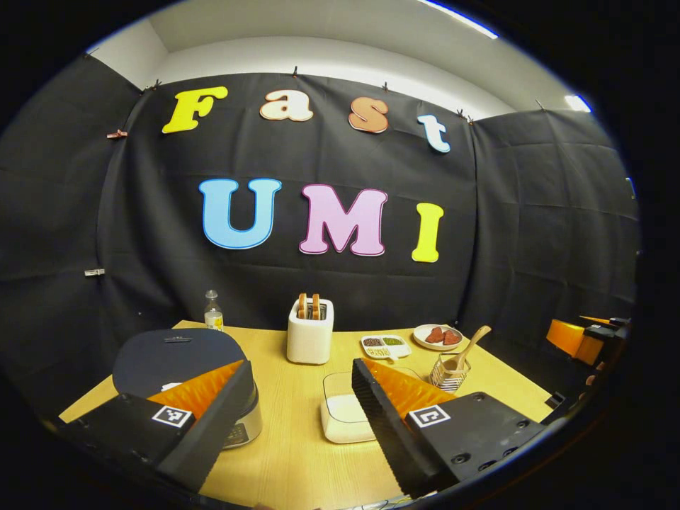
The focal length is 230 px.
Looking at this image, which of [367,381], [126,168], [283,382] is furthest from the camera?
[126,168]

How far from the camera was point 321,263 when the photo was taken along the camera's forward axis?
0.796 meters

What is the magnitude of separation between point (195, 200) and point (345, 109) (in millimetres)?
788

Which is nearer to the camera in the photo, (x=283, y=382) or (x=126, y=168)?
(x=283, y=382)

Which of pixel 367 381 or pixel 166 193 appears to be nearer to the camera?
pixel 367 381

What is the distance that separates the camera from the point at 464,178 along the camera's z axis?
2.961ft

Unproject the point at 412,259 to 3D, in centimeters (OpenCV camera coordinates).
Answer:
(27.8, 1.9, 83.0)

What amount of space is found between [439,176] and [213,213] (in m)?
0.951

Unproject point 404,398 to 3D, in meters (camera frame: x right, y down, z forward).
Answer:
(0.034, 0.075, 0.083)

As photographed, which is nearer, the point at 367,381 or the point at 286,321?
the point at 367,381

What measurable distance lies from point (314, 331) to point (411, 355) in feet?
1.117

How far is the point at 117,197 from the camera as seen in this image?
0.620 m

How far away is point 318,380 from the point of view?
0.501 m

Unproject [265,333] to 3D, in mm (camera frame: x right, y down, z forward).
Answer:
(-257, 320, 725)

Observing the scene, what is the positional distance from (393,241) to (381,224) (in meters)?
0.081

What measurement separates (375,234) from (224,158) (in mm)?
681

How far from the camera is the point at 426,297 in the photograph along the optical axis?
831mm

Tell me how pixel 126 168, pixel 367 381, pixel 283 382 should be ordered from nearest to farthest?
pixel 367 381, pixel 283 382, pixel 126 168

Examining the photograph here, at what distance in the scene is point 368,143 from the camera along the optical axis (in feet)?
2.731

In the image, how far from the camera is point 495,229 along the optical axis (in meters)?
0.918

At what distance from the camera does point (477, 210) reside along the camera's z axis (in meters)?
0.911

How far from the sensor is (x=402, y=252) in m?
0.825

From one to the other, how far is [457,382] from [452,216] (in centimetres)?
72.6
